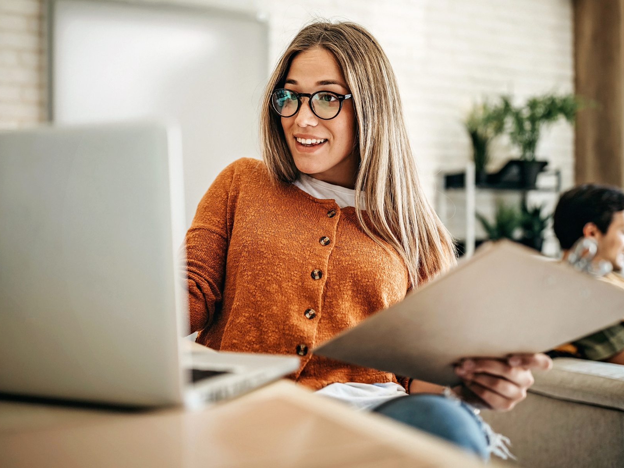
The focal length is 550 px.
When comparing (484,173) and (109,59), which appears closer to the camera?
(109,59)

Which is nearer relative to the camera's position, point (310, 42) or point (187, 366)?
point (187, 366)

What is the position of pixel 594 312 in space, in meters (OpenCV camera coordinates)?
(0.32, 0.09, 0.63)

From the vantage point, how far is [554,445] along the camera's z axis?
157cm

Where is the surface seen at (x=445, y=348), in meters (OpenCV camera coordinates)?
(0.17, 0.15, 0.70)

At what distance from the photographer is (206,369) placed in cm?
59

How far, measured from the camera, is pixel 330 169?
1.33 metres

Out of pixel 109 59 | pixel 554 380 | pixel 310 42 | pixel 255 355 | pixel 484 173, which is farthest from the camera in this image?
pixel 484 173

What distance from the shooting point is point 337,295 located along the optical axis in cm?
110

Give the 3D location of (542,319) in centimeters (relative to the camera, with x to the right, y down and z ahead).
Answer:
(26, 10, 62)

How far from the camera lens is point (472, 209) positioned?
11.2 ft

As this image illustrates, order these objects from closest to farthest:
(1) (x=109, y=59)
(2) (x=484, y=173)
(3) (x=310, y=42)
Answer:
(3) (x=310, y=42)
(1) (x=109, y=59)
(2) (x=484, y=173)

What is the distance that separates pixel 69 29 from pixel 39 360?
2685 mm

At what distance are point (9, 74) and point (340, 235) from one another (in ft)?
7.53

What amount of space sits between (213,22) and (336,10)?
804 millimetres

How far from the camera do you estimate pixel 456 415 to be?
2.17 ft

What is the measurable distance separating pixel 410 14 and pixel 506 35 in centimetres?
81

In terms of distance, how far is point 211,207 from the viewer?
48.7 inches

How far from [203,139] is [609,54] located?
9.63ft

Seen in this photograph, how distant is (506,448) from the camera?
172 centimetres

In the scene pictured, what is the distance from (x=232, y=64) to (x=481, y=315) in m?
2.75

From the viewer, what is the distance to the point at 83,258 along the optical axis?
18.1 inches

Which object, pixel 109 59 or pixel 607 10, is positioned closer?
pixel 109 59
